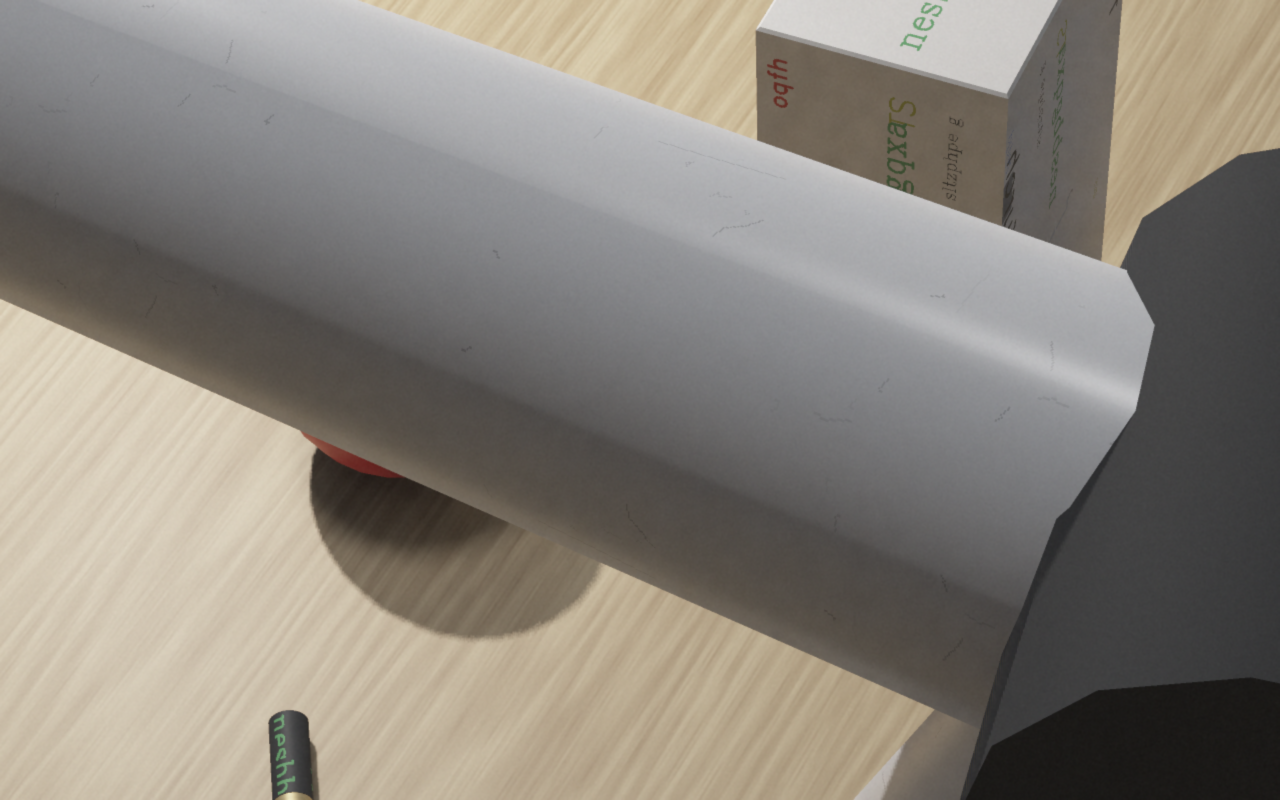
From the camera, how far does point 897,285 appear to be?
1.633 feet

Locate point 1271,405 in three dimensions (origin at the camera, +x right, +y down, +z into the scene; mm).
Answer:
(77, 1, 457)

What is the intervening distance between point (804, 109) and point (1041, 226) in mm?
81

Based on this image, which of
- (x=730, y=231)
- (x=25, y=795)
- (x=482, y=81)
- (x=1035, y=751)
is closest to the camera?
(x=1035, y=751)

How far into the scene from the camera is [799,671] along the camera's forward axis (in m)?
0.99

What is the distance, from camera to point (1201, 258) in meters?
0.48

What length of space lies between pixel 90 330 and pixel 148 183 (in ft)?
0.12

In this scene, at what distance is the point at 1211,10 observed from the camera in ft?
3.79

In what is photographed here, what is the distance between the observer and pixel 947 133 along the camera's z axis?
91.8 cm

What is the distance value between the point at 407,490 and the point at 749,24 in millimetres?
211

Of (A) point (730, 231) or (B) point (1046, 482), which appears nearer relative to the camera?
(B) point (1046, 482)

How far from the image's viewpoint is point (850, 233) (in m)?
0.51

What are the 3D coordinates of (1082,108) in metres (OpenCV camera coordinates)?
(0.116, -0.076, 0.981)

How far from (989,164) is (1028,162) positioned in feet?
0.08

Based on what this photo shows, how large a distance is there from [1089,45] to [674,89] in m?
0.20

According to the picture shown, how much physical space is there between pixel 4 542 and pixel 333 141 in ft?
1.66

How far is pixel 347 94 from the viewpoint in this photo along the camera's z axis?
54.9 cm

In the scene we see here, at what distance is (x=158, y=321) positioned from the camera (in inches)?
22.29

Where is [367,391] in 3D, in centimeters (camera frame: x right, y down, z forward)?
(-3.9, -0.1, 54.1)

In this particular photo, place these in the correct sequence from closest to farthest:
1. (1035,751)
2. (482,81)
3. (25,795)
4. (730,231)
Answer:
(1035,751) < (730,231) < (482,81) < (25,795)

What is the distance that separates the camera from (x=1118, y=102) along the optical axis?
112.8cm

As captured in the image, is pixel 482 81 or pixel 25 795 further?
pixel 25 795

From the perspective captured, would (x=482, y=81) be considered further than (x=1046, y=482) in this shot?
Yes
